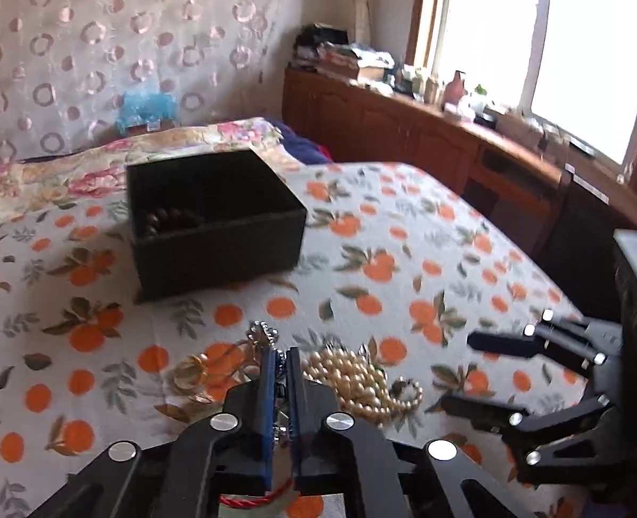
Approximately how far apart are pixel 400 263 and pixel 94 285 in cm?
27.4

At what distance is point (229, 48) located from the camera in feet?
5.711

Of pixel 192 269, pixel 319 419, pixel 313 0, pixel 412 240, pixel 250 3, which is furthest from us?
pixel 313 0

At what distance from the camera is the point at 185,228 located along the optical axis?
28.8 cm

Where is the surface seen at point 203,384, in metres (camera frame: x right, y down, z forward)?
(-0.069, 0.076, 0.179)

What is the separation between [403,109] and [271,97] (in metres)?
1.088

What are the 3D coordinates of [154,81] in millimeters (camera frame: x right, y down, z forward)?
(-980, -1130, 1641)

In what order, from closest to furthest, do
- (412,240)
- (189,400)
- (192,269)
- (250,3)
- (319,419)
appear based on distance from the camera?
(319,419), (189,400), (192,269), (412,240), (250,3)

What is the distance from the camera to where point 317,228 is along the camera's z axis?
328 mm

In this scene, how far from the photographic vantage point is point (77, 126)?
146.2 centimetres

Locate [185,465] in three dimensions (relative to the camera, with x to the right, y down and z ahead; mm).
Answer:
(-27, 44, 56)

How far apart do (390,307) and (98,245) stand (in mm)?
265

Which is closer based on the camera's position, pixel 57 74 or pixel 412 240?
pixel 412 240

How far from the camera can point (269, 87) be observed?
2067 millimetres

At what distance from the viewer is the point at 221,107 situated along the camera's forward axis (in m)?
1.958

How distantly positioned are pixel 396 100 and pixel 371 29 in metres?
0.870

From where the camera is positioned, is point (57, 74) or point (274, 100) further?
point (274, 100)

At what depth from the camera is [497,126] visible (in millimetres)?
1403

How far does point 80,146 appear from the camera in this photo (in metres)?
1.541

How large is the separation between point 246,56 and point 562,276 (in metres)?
2.095

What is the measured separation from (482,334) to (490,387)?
4.5 centimetres

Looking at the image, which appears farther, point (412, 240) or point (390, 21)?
point (390, 21)

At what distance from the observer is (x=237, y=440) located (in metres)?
0.071
